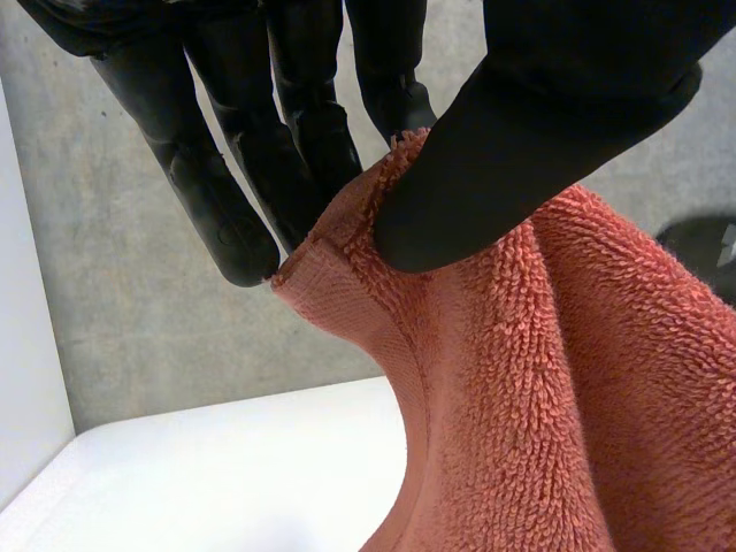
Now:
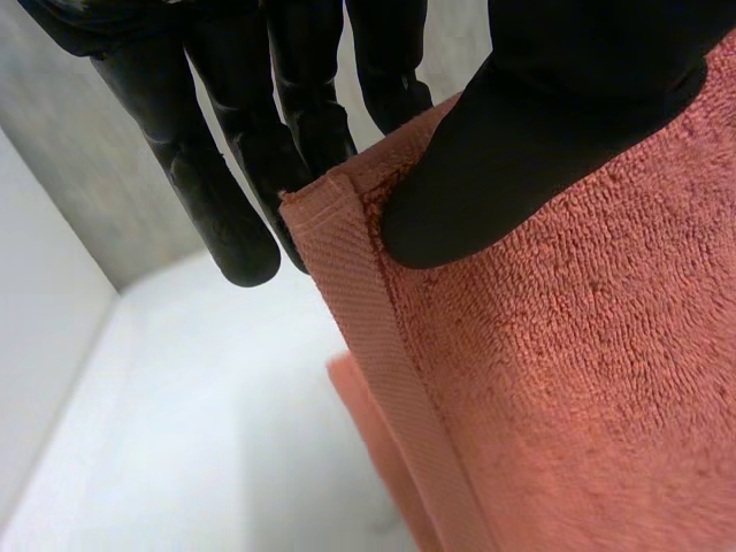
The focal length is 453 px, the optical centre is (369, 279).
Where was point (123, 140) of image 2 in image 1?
[138, 298]
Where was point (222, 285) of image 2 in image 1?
[168, 461]
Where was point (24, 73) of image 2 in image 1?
[81, 231]
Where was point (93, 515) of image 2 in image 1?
out of view
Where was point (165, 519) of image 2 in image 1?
out of view
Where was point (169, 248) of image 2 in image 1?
[141, 401]
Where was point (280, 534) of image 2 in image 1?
out of view
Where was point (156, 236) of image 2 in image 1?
[134, 387]
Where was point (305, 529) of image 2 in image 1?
out of view
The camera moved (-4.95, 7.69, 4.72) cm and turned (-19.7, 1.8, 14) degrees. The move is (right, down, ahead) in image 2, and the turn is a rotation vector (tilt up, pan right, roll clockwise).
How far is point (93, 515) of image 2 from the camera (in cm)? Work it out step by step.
Match in image 1: out of view, so can't triangulate
Depth by eye ≈ 30.9 cm
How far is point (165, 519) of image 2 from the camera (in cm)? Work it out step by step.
Match in image 1: out of view, so can't triangulate
Depth by eye ≈ 28.6 cm
